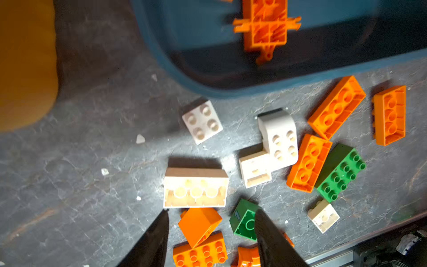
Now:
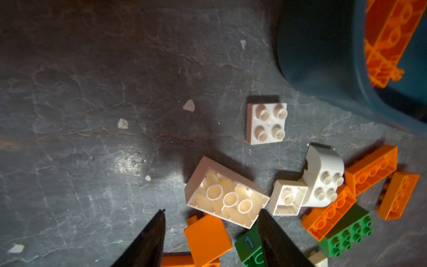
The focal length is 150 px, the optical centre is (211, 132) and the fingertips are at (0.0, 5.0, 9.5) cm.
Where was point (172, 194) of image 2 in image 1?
[161, 202]
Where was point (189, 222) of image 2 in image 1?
[181, 217]
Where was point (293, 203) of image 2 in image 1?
[265, 171]
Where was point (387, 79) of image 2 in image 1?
[285, 35]
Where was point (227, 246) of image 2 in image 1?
[207, 226]
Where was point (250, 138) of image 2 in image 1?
[194, 140]
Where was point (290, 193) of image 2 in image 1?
[253, 165]
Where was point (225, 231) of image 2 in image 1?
[213, 214]
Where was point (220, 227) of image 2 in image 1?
[200, 213]
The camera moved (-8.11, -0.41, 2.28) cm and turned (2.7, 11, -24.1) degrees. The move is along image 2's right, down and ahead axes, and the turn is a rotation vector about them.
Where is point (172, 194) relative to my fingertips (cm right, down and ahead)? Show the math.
Match in image 1: (161, 202)
Lens distortion: small
Without the rotation = (161, 202) rotated by (-2.7, -11, 24.1) degrees = (95, 182)
Parallax in x = 95 − 172 = -77 px
Pixels from centre = 95 − 211 = -116 px
Depth = (focal length × move right − pixels from centre × move ahead) ÷ parallax = (150 × (-8.11) − (-116) × 2.28) ÷ (-77) = (-1216.5 − (-264.48)) ÷ (-77) = -952.02 ÷ (-77) = 12.4 cm
Right of the camera ≈ -3.3 cm
Down from the camera ≈ 4.9 cm
From the fingertips = (right, down, depth) − fingertips = (-3.3, 4.9, 12.4) − (0.0, 5.0, 9.5) = (-3.3, -0.1, 2.9) cm
Between the fingers? no
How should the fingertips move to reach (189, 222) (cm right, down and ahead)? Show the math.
Match in image 1: (181, 217)
Lens distortion: small
Without the rotation = (181, 217) rotated by (-2.7, -11, 24.1) degrees = (111, 206)
Parallax in x = 111 − 189 = -78 px
Pixels from centre = 111 − 211 = -100 px
Depth = (focal length × move right − pixels from centre × move ahead) ÷ parallax = (150 × (-8.11) − (-100) × 2.28) ÷ (-78) = (-1216.5 − (-228)) ÷ (-78) = -988.5 ÷ (-78) = 12.7 cm
Right of the camera ≈ -1.9 cm
Down from the camera ≈ 7.2 cm
From the fingertips = (right, down, depth) − fingertips = (-1.9, 7.2, 12.7) − (0.0, 5.0, 9.5) = (-1.9, 2.2, 3.2) cm
Between the fingers? no
